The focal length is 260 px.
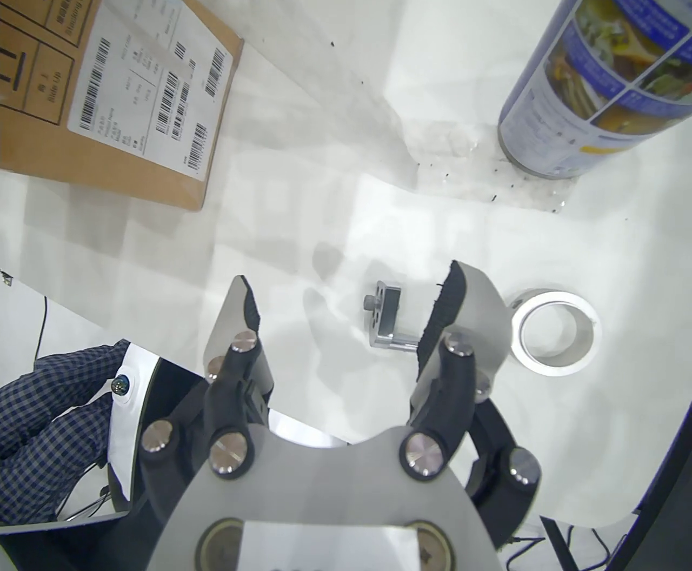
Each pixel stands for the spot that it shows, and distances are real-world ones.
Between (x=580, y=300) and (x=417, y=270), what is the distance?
9.1 cm

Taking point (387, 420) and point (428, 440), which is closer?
point (428, 440)

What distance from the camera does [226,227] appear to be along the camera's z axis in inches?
8.24

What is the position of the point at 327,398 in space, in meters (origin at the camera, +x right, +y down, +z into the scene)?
(-0.008, 0.093, 0.193)

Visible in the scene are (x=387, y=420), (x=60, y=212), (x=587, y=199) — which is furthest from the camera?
(x=60, y=212)

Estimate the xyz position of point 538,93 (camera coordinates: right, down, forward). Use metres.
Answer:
(0.087, -0.078, 0.102)

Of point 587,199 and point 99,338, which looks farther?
point 99,338

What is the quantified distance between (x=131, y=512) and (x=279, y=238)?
689mm

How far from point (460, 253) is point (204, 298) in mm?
203

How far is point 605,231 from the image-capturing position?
13.8cm

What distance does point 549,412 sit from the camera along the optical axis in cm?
15.1

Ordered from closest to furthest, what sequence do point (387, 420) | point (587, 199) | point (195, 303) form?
point (587, 199) → point (387, 420) → point (195, 303)

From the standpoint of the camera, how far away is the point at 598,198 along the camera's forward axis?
0.451ft

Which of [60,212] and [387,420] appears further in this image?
[60,212]

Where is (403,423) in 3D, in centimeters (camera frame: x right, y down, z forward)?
(4.6, 10.5, 17.8)

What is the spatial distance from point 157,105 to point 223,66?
68 mm

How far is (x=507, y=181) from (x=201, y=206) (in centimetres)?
22.5

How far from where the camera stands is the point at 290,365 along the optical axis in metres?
0.200

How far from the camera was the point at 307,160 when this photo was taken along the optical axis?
0.188m

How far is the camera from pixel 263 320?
0.671 ft

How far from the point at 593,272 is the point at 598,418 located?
0.299 ft

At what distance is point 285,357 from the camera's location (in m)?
0.201

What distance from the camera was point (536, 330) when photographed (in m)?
0.152
